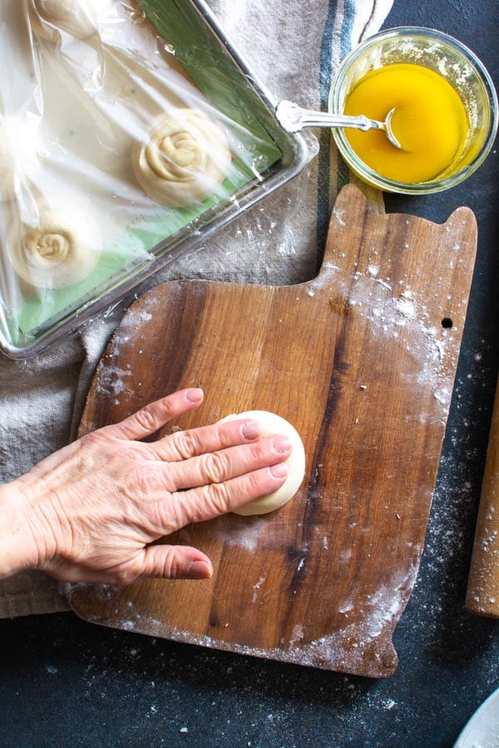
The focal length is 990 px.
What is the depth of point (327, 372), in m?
0.74
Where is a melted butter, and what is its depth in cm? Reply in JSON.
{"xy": [411, 123], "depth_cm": 74.7}
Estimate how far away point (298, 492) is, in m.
0.73
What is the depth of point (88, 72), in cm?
72.2
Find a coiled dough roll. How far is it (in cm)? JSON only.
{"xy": [181, 159], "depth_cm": 71.4}
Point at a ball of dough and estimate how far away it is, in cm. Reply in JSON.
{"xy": [292, 461], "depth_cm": 71.2}
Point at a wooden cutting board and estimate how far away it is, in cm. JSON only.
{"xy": [345, 425], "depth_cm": 73.3}
